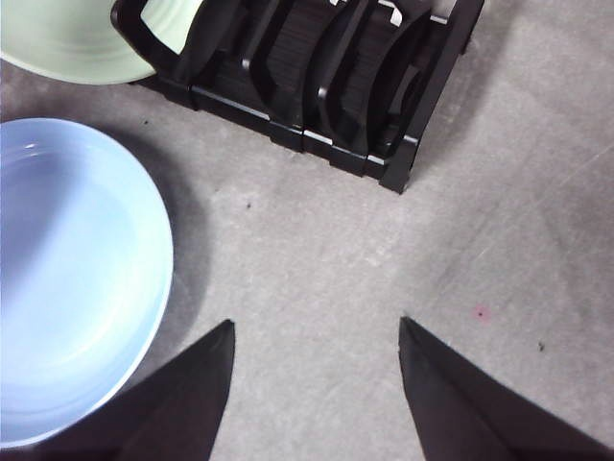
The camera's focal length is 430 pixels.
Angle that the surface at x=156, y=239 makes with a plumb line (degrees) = 51
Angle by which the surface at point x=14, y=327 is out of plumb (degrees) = 87
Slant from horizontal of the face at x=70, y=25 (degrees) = 47
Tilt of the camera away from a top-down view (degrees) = 13
